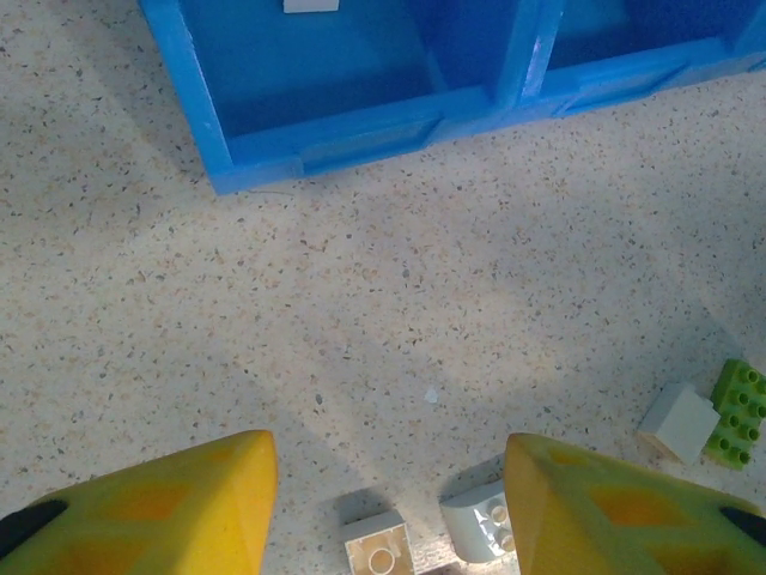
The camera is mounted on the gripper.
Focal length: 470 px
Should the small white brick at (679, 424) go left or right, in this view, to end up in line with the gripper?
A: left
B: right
A
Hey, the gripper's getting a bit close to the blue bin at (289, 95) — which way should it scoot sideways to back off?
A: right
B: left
A
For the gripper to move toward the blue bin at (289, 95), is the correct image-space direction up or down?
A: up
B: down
A
